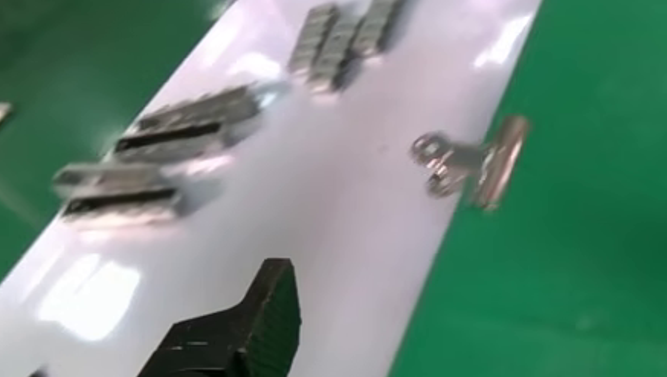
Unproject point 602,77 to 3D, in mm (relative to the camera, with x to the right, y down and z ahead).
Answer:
(164, -69, 389)

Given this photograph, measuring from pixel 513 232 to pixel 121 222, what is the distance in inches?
15.65

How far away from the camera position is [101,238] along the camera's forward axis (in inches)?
24.62

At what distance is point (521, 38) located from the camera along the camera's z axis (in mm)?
602

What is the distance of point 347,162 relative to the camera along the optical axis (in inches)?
22.38

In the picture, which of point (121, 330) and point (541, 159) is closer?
point (541, 159)

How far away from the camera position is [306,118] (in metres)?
0.634

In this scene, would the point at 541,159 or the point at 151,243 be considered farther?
the point at 151,243

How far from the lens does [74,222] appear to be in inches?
25.16

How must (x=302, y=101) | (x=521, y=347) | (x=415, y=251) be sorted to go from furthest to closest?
(x=302, y=101)
(x=415, y=251)
(x=521, y=347)

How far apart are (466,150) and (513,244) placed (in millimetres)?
79

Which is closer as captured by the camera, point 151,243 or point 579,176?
point 579,176

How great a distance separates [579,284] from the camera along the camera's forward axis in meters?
0.297

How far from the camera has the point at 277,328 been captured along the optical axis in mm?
144

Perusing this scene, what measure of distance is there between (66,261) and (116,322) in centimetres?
10.7

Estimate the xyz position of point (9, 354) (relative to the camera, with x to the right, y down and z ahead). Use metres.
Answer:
(-0.253, 0.134, 0.571)

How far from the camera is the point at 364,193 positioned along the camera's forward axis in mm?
536

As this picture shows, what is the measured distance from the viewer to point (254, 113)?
66.5 centimetres

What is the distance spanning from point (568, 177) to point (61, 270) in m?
0.454

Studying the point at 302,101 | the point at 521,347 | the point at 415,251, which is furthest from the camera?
the point at 302,101

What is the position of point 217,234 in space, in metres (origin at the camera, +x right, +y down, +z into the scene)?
(-0.092, 0.039, 0.569)

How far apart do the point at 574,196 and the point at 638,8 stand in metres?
0.168

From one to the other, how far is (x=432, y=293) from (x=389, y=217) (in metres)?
0.185
